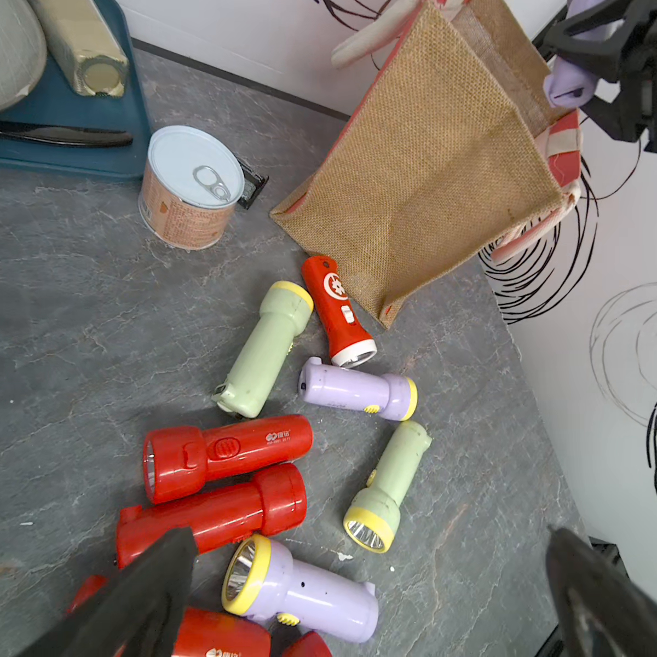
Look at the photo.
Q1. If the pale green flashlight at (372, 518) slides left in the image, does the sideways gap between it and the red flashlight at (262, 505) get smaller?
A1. yes

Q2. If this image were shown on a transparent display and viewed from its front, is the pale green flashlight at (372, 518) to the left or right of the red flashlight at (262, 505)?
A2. right

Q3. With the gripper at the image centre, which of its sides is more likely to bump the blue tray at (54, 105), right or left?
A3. left

